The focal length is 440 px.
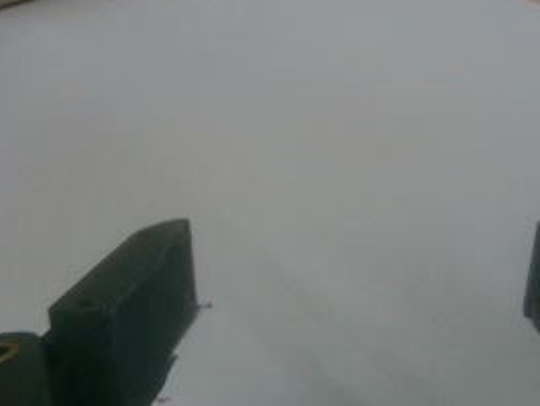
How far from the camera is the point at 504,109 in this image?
266 millimetres

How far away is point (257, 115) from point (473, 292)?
162mm

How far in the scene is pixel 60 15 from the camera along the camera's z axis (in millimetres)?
388

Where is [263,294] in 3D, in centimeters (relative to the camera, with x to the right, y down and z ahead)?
(-0.2, 3.8, 18.5)

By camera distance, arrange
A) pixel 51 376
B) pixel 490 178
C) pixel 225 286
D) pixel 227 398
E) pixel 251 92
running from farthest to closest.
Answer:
pixel 251 92 → pixel 490 178 → pixel 225 286 → pixel 227 398 → pixel 51 376

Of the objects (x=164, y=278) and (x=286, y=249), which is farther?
(x=286, y=249)

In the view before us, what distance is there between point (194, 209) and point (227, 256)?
1.37 inches

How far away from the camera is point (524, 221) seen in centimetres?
20.2

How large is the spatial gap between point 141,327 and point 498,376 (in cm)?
13.7

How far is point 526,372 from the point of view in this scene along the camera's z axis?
152 mm

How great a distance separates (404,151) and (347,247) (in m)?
0.077

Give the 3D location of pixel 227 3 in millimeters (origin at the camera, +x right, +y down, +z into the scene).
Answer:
(-36, -173, 394)

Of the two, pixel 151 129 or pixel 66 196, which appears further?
pixel 151 129

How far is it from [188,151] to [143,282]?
18.5 cm

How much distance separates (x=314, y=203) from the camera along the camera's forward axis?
0.722ft

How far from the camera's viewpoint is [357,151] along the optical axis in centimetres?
24.6

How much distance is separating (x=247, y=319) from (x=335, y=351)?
1.46 inches

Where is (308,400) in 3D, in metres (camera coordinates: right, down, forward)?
(0.014, 0.070, 0.153)

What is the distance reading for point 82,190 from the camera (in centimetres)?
23.7

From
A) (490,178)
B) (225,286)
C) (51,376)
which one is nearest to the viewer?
(51,376)

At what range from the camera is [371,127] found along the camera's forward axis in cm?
26.0

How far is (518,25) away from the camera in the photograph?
0.347 m

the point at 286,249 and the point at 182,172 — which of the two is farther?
the point at 182,172
